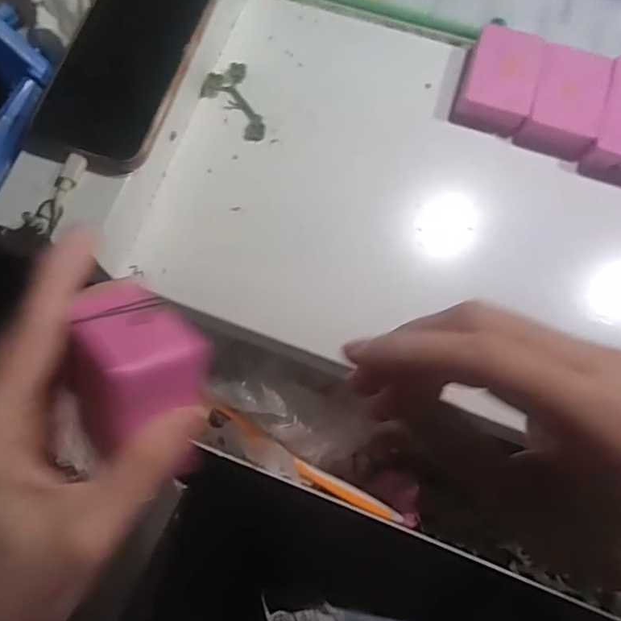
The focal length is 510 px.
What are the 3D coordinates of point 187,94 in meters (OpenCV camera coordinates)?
(-0.092, -0.156, 0.351)

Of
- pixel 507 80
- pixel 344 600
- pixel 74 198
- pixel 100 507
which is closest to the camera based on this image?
pixel 100 507

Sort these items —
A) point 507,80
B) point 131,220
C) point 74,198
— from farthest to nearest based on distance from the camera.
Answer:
point 507,80 > point 131,220 > point 74,198

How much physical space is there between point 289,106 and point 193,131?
0.233 feet

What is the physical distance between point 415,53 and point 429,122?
0.060m

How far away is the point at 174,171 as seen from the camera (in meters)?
0.338

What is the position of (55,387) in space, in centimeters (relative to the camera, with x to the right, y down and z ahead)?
(-8.6, 2.6, 16.1)

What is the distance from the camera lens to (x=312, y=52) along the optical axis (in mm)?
372

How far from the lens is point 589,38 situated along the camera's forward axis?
386 millimetres

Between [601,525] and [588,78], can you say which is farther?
[588,78]

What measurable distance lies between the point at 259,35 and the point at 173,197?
14.6 cm

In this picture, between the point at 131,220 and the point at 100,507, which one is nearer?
the point at 100,507

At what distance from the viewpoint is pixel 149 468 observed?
0.551 feet

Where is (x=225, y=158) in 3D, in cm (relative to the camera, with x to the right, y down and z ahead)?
(-6.2, -10.7, 34.5)

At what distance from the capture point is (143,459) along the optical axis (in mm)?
168

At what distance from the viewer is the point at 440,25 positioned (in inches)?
15.26

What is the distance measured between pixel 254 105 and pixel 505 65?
175 mm

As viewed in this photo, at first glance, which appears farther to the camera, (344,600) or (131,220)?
(344,600)

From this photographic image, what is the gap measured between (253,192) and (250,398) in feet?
0.460

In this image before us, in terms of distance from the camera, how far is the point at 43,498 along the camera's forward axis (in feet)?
0.492

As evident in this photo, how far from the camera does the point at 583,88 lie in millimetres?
362

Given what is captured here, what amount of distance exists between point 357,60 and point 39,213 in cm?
24.9

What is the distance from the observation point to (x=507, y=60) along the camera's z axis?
0.365 metres
